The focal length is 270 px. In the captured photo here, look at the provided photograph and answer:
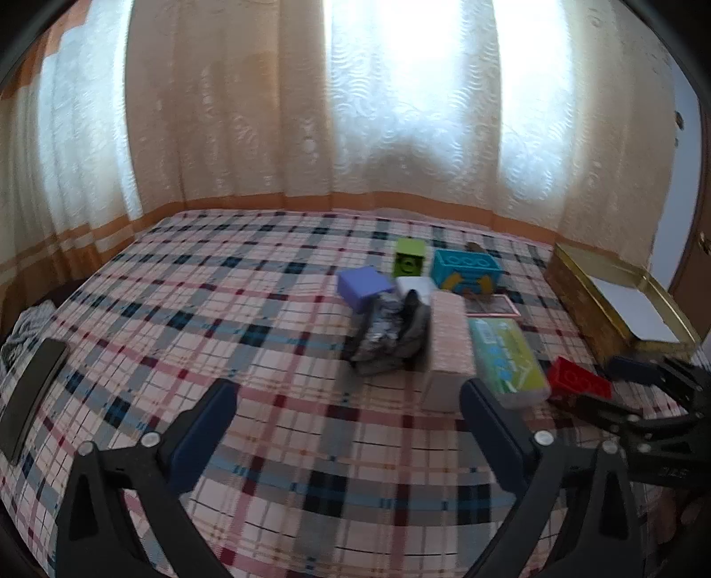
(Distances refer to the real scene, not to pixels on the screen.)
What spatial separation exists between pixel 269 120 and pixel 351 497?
47.5cm

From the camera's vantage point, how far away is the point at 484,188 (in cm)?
37.1

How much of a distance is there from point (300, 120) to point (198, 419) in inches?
16.33

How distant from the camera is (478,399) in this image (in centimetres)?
8.7

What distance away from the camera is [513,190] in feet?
1.18

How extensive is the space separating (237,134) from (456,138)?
35.4 centimetres

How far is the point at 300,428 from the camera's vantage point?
0.491 feet

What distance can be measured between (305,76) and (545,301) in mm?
441

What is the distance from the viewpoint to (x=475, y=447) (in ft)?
0.45

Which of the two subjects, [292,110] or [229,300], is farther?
[292,110]

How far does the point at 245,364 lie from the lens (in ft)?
0.61

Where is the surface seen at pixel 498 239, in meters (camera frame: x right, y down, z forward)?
(0.244, -0.105, 0.383)

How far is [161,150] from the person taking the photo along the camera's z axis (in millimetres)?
377

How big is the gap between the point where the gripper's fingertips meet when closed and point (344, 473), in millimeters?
58

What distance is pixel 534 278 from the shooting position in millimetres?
302

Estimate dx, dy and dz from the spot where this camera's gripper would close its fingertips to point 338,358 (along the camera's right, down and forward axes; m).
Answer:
(-0.006, 0.005, 0.065)

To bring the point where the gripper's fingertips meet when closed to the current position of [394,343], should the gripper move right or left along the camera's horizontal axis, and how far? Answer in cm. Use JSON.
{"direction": "right", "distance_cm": 3.0}

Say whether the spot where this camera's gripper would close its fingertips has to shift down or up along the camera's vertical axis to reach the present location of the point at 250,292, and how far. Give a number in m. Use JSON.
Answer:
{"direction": "up", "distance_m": 0.046}

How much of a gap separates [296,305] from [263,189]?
0.30 metres

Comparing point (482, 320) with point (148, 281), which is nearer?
point (482, 320)

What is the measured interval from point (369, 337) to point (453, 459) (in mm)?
95

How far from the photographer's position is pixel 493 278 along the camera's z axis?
23.4cm

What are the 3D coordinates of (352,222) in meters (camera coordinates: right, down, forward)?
(0.007, -0.126, 0.405)

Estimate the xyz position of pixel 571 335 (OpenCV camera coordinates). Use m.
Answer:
(0.237, 0.033, 0.214)

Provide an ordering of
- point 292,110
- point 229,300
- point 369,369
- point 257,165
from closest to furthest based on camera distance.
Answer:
1. point 369,369
2. point 229,300
3. point 292,110
4. point 257,165

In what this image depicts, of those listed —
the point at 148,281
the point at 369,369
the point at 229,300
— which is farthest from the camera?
the point at 148,281

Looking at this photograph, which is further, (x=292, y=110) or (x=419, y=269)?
(x=292, y=110)
